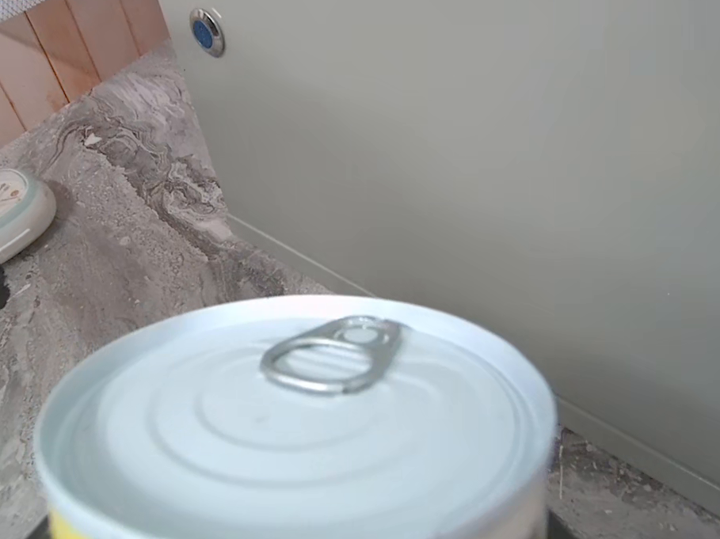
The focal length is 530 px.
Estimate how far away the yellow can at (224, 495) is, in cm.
6.6
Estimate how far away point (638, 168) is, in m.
0.176
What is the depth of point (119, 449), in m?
0.075
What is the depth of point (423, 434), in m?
0.074
